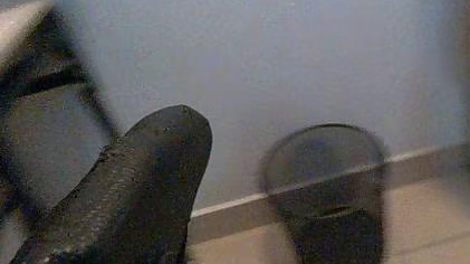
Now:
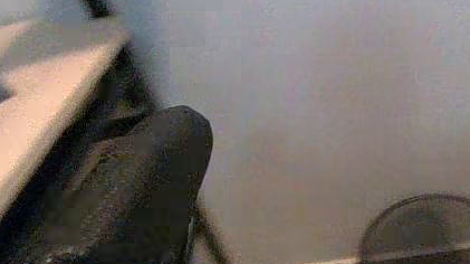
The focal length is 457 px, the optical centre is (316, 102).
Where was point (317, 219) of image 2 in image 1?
[225, 158]
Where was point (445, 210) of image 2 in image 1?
[328, 141]
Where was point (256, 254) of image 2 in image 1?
hidden
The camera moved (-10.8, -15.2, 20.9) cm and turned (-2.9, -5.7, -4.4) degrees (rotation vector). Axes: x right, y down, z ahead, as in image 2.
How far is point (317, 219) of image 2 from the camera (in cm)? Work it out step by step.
Same point in image 1: (225, 158)
Lens distortion: small
With the camera's turn undone = (225, 158) rotated by (2.9, 5.7, 4.4) degrees = (269, 129)
Shift in y = 129 - 219 = -90 px
Pixels from centre = 129 - 102 = 27 px
Depth = (focal length · move down - pixels from centre · move ahead) / shift = (457 · (-15.2) - 27 · 20.9) / (-90) = (-6946.4 - 564.3) / (-90) = -7510.7 / (-90) = 83.5 cm
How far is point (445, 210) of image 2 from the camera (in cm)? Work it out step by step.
Same point in image 1: (328, 141)
Lens distortion: small
With the camera's turn undone = (328, 141) rotated by (2.9, 5.7, 4.4) degrees = (371, 121)
Shift in y = 121 - 210 = -89 px
Pixels from centre = 121 - 102 = 19 px
Depth = (focal length · move down - pixels from centre · move ahead) / shift = (457 · (-15.2) - 19 · 20.9) / (-89) = (-6946.4 - 397.1) / (-89) = -7343.5 / (-89) = 82.5 cm
